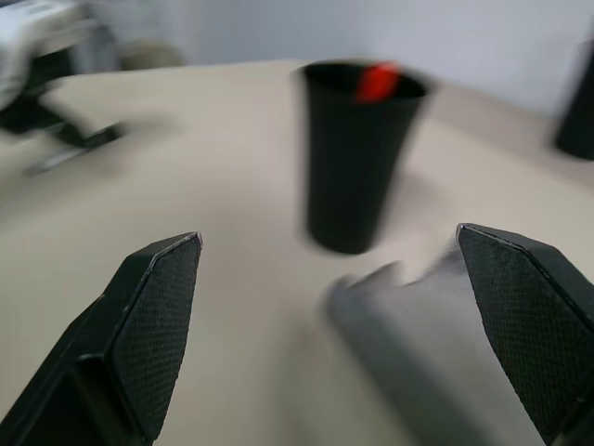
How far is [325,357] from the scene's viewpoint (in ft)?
0.606

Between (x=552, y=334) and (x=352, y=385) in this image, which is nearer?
(x=552, y=334)

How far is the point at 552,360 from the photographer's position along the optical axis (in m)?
0.064

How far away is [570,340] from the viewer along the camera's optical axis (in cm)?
6.0

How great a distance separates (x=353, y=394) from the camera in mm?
169

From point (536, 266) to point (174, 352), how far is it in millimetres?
75

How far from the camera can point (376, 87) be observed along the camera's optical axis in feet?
0.589

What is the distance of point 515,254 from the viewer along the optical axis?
7.6 centimetres

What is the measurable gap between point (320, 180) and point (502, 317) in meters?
0.153

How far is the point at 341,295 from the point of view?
20.5 centimetres

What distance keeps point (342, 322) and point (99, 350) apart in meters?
0.154

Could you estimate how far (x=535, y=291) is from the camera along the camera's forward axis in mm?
69

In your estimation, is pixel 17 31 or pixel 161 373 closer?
pixel 161 373

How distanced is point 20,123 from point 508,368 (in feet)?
1.164

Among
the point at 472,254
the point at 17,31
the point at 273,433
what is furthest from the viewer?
the point at 17,31

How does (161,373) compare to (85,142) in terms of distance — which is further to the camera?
(85,142)

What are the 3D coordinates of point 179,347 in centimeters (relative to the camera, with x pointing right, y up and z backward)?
(-2.5, -2.8, -8.2)

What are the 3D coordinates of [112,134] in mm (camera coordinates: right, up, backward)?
(-185, 91, -377)

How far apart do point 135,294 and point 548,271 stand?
0.075 metres

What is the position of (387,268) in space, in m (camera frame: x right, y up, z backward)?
(0.064, -0.030, -0.245)

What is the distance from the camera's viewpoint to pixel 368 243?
0.250 meters

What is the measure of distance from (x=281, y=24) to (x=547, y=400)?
923 millimetres

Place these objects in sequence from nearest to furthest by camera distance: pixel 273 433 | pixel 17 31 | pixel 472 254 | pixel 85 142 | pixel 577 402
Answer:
pixel 577 402, pixel 472 254, pixel 273 433, pixel 17 31, pixel 85 142
